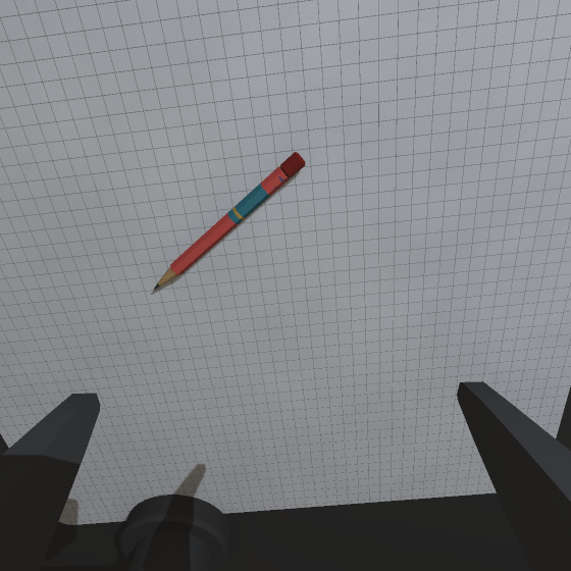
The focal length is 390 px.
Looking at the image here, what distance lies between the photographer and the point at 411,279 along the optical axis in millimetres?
235

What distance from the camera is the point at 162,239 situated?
0.222m

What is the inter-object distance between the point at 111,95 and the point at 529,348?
28.8 centimetres

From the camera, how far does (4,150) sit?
0.200m

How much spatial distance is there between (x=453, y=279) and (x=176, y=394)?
19.8 cm

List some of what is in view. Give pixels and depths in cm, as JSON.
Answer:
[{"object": "pencil", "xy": [235, 216], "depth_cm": 20.8}]

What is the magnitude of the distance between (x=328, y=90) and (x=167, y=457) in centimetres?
27.8

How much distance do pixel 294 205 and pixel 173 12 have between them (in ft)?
0.339

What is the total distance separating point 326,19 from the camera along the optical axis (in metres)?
0.176

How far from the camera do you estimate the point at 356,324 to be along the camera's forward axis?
9.79 inches

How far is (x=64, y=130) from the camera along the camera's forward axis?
0.643ft

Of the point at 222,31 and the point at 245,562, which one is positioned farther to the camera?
the point at 245,562

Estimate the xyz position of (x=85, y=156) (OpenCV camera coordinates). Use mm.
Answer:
(-104, -67, 202)

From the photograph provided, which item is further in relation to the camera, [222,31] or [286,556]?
[286,556]

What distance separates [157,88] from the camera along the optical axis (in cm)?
18.8

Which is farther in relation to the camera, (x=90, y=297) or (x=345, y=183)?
(x=90, y=297)

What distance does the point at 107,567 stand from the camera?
0.370m

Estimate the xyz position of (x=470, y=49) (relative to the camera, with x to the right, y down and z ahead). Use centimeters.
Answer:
(8.6, -11.0, 18.1)
